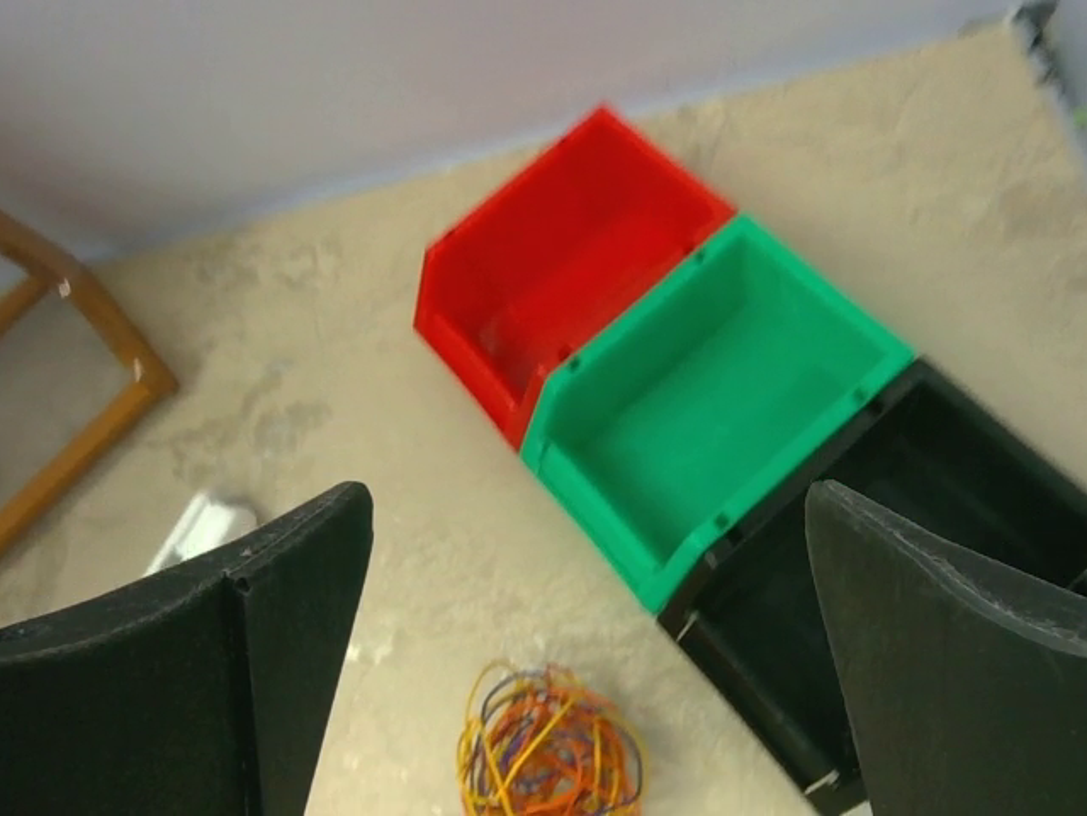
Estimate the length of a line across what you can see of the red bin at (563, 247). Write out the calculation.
Actual span ≈ 17.9 cm
Edge pixels: (454, 369), (657, 148)
Span in the image = √((657 − 454)² + (369 − 148)²) = 300 px
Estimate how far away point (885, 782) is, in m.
0.111
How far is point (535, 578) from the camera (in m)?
0.436
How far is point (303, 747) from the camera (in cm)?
11.5
